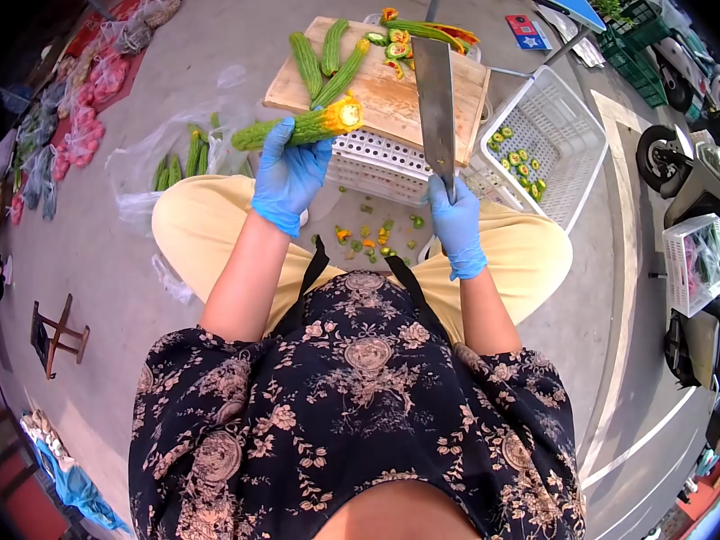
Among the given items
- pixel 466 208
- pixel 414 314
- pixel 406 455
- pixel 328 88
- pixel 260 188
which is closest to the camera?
pixel 406 455

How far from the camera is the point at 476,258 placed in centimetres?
33.3

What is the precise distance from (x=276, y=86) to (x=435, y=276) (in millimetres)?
587

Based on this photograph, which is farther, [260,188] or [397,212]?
[397,212]

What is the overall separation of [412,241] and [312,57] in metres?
0.638

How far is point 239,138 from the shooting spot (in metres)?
0.308

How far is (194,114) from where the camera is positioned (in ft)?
3.129

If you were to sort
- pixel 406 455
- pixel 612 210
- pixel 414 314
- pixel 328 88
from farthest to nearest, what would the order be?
1. pixel 612 210
2. pixel 328 88
3. pixel 414 314
4. pixel 406 455

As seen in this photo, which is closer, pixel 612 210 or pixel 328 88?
pixel 328 88

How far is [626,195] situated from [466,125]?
1.175m

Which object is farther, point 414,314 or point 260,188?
point 414,314

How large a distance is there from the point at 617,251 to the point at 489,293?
4.059 ft

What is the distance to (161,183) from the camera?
979 millimetres

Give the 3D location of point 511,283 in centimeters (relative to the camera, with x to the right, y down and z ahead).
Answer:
(24.8, 1.9, 40.4)

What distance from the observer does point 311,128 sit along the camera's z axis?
239 millimetres

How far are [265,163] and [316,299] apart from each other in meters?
0.202

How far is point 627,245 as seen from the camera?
89.7 centimetres

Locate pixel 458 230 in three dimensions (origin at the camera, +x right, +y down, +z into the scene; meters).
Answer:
(0.121, -0.050, 0.326)

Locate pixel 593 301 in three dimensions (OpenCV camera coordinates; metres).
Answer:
(1.074, 0.121, 0.929)

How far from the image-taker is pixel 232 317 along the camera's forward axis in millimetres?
311

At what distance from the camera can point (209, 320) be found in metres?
0.319

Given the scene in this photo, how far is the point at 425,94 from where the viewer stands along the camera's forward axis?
0.271m

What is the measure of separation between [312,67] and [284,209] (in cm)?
45.5
